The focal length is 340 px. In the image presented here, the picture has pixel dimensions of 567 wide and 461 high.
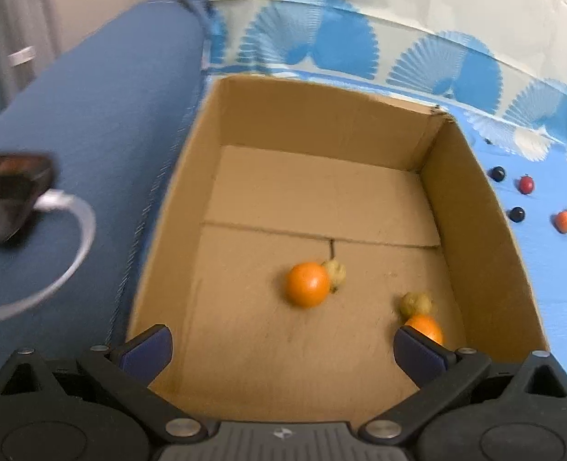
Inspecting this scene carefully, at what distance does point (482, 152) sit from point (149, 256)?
0.57m

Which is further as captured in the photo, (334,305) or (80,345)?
(334,305)

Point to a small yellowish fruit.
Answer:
[336, 273]

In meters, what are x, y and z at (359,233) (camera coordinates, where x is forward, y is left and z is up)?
(0.357, -0.081, -0.003)

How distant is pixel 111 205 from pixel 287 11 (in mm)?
462

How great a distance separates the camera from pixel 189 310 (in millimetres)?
278

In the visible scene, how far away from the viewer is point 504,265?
0.25m

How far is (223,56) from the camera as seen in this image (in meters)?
0.55

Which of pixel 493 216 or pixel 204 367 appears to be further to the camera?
pixel 493 216

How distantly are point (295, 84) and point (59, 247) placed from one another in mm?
288

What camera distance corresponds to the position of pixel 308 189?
38.7 cm

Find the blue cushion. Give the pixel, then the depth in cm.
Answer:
(111, 123), 27.1 cm

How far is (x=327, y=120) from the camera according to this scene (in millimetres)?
386

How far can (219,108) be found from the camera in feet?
1.17

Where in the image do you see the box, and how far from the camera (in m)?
(166,223), 0.216 m

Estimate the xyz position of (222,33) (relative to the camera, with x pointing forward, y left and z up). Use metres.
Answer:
(0.524, 0.108, 0.349)

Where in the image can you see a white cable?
(88,232)

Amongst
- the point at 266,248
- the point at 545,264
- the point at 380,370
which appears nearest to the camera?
the point at 380,370

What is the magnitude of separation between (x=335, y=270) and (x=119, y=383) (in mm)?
251

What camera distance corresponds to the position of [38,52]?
0.59m

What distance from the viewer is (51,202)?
0.17 metres
